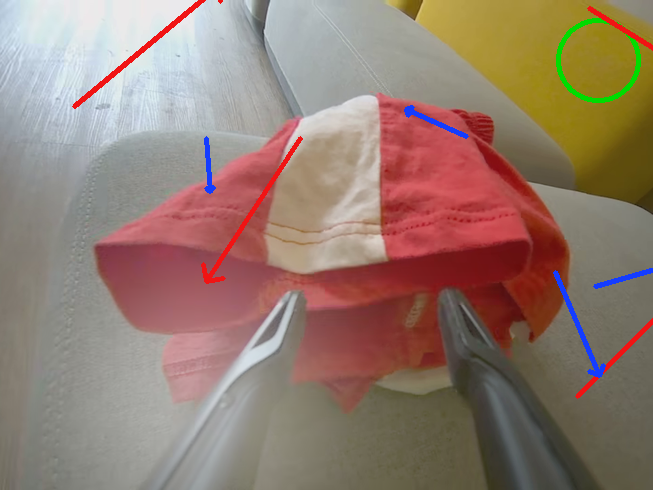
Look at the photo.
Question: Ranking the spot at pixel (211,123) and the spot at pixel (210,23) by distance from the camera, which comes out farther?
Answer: The spot at pixel (210,23).

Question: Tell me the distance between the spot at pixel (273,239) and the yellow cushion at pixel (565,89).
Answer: 38.1 inches.

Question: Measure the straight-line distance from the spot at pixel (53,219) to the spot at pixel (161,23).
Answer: 40.4 inches.

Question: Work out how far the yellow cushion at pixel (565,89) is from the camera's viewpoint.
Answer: 30.2 inches.

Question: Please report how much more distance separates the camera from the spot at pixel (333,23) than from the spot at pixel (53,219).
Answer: 7.5 inches.

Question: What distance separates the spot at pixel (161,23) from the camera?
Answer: 50.6 inches.

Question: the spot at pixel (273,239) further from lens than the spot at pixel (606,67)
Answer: No.

